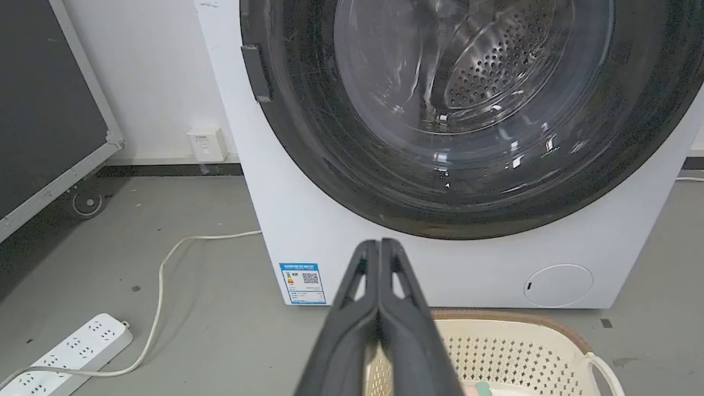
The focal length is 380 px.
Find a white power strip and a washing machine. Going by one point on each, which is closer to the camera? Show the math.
White power strip: pixel (39, 390), depth ≈ 60.7 cm
Washing machine: pixel (465, 98), depth ≈ 48.2 cm
Depths: 48.2 < 60.7
Answer: washing machine
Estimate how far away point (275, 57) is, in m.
0.404
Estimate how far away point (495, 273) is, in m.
0.626
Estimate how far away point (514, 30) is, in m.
0.431
